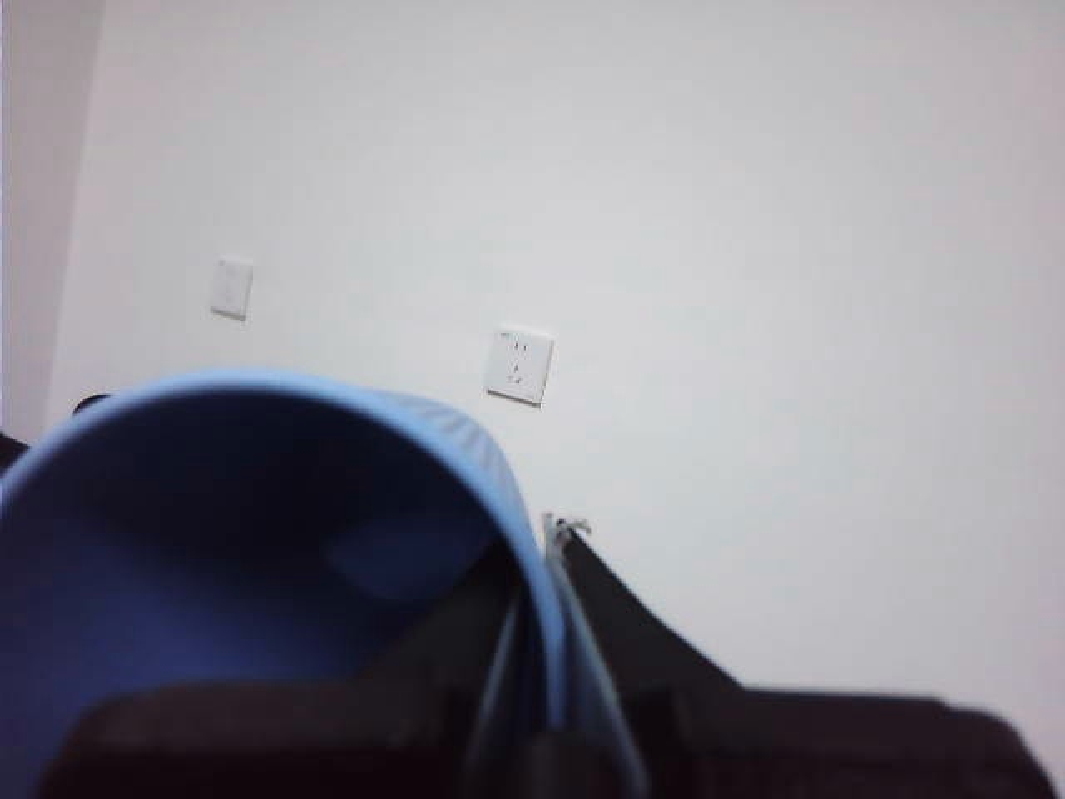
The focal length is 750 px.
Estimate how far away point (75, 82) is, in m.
1.237
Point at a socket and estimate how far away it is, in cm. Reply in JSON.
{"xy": [521, 365], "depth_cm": 95.1}
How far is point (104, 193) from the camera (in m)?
1.266
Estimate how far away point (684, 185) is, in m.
0.873
